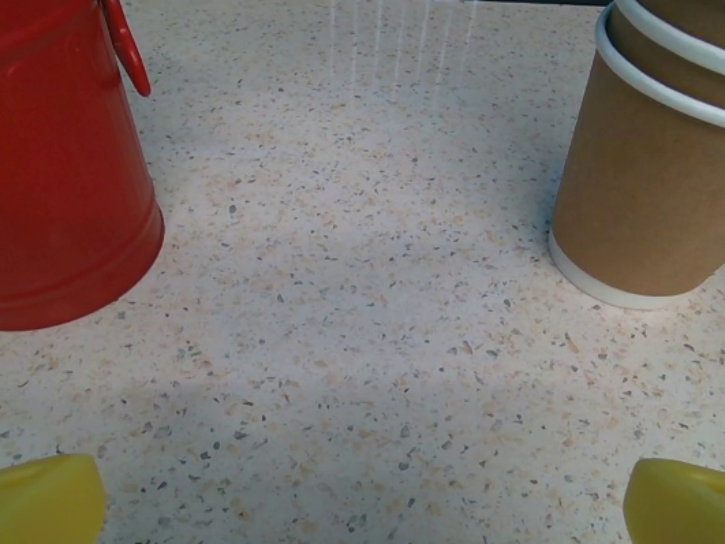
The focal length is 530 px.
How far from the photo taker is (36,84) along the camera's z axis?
14.3 centimetres

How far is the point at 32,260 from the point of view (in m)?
0.17

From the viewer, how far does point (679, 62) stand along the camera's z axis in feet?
0.47

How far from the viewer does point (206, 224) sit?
0.23 m

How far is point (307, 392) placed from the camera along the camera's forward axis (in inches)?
7.13

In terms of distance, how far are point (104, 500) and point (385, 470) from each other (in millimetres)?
91

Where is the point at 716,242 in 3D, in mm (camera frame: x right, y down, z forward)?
(120, -10, 180)

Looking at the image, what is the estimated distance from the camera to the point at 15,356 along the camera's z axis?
0.18m

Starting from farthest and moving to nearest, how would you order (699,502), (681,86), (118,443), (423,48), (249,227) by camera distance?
(423,48) → (249,227) → (118,443) → (681,86) → (699,502)

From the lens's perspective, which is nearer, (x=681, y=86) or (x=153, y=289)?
(x=681, y=86)

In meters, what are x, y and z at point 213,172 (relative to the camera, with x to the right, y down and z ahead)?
(-0.072, -0.048, 0.258)

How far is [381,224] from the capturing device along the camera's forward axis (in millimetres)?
239

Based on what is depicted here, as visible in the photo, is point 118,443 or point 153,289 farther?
point 153,289

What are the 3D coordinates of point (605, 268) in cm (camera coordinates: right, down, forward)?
(9.3, -0.1, 20.4)

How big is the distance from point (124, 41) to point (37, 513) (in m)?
0.14

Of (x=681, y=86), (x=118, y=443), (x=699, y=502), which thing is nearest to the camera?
(x=699, y=502)

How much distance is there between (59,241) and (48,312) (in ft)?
0.10

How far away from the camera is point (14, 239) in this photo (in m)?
0.16

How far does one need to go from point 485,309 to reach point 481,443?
2.23 inches

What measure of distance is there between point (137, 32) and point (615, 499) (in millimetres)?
375

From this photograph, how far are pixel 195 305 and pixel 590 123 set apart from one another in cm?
15.6

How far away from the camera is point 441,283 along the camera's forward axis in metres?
0.22

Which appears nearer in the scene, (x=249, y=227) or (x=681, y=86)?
(x=681, y=86)
